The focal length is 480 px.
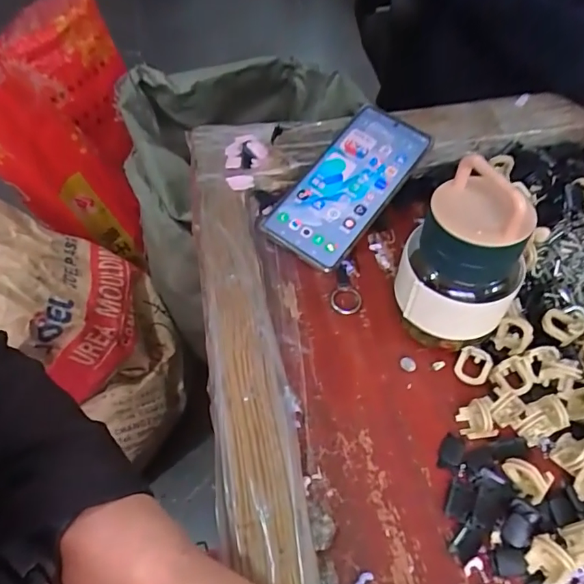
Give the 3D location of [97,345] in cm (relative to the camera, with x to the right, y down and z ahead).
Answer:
(-31.1, 8.5, 76.8)

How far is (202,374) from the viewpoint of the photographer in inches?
36.00

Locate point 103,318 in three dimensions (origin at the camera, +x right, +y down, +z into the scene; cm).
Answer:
(-30.5, 4.4, 77.5)

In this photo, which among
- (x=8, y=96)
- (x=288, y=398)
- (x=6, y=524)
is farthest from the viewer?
(x=8, y=96)

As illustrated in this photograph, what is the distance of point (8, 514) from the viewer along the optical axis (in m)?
0.203

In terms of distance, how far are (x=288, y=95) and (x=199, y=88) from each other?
0.575 feet

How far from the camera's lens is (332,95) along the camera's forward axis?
822mm

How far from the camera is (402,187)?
415 mm

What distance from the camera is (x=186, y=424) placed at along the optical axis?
3.040ft

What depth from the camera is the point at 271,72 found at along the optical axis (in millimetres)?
789

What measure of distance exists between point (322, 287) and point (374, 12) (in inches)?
31.50

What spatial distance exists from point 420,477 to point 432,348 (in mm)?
91

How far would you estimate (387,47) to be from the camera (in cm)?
71.8

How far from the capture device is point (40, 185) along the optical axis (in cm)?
76.9

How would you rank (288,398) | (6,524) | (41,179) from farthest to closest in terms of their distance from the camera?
(41,179), (288,398), (6,524)

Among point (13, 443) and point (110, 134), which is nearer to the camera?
point (13, 443)

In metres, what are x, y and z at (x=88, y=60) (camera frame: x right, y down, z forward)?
(-0.361, -0.411, 0.853)

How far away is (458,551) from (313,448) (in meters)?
0.099

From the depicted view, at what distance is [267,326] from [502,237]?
16.2 centimetres

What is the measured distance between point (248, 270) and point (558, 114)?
34.3cm

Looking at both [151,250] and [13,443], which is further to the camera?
[151,250]

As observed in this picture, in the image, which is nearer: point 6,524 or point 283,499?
point 6,524

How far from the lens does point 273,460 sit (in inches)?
11.31
